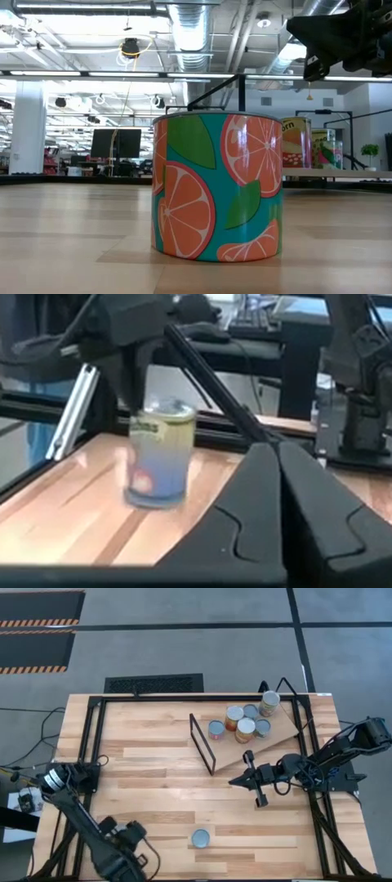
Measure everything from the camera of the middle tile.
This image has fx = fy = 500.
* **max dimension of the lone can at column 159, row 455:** 11.3 centimeters
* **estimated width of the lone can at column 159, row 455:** 5.9 centimeters
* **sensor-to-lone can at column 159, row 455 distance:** 50.0 centimeters
